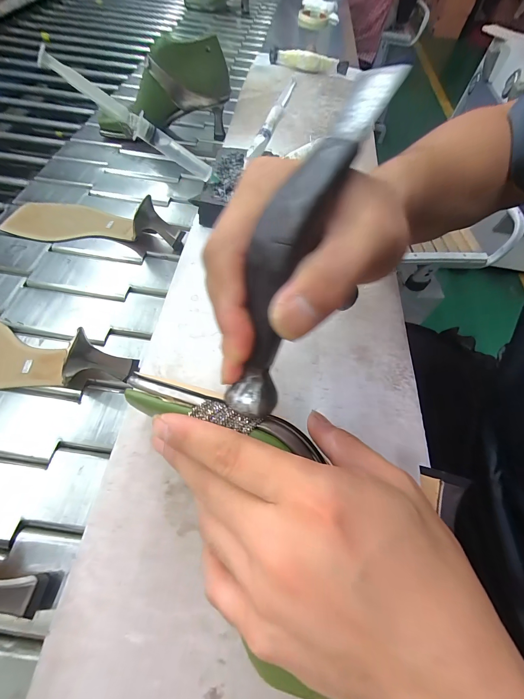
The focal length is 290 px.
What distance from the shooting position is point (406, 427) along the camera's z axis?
24.6 cm

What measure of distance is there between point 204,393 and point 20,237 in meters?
0.41

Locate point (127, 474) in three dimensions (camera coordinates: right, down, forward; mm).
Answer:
(-99, 91, 209)

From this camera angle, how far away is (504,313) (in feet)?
4.47

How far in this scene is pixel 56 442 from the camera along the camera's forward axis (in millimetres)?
267

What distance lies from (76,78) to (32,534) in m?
0.38

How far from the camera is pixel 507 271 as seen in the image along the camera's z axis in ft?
4.27

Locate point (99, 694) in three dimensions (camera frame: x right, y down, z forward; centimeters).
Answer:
(-8.8, 18.7, 15.5)

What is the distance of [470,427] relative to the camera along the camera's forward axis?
1.257 ft

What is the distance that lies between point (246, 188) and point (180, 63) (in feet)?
1.81

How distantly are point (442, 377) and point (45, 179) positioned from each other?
69.5 cm

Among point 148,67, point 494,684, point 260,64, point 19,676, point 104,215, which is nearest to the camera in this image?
point 494,684

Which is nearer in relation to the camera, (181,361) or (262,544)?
(262,544)

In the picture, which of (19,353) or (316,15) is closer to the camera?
(19,353)

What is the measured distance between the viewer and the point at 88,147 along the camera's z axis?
0.53 metres

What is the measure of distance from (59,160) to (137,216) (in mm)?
274

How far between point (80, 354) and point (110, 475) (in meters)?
0.12

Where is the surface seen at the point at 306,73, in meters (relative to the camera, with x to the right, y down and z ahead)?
(0.097, -0.602, 0.622)

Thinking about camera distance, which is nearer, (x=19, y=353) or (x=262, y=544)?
(x=262, y=544)

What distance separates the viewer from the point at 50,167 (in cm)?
48.0

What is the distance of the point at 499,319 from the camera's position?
1.38 metres

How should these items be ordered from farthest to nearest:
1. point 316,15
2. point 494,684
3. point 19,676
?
point 316,15
point 19,676
point 494,684

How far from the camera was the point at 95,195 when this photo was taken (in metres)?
0.45
